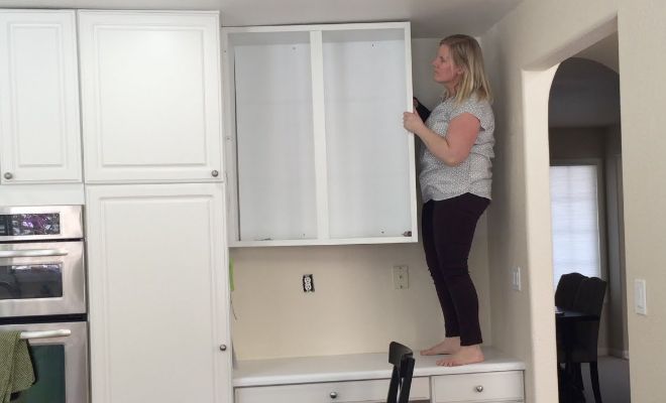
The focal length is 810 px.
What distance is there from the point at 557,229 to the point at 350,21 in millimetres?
5590

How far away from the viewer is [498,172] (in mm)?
3582

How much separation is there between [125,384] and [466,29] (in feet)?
6.91

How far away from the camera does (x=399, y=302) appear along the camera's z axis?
12.4 feet

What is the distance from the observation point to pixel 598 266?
8406mm

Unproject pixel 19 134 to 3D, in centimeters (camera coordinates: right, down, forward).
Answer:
(-119, -25, 306)

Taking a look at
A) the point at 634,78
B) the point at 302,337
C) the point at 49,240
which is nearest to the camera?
the point at 634,78

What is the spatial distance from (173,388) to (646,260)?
182cm

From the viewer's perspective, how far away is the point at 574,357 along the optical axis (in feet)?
17.5

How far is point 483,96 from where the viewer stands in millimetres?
3314

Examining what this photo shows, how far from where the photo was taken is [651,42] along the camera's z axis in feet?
7.12

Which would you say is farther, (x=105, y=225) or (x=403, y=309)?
(x=403, y=309)

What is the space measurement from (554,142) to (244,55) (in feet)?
18.7

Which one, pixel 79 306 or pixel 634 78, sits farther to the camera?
pixel 79 306

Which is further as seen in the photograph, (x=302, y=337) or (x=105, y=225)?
(x=302, y=337)

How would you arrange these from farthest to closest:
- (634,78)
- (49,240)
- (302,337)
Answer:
(302,337)
(49,240)
(634,78)

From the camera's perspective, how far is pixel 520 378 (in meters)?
3.34

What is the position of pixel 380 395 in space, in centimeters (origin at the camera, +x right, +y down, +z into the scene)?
(19, 79, 327)

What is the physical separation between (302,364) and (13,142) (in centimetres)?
149

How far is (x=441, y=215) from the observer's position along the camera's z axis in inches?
131

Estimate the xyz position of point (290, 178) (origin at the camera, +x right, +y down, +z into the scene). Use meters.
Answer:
(-0.19, -0.10, 3.54)

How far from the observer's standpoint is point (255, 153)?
3549 millimetres

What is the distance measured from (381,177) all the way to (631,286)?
138 centimetres
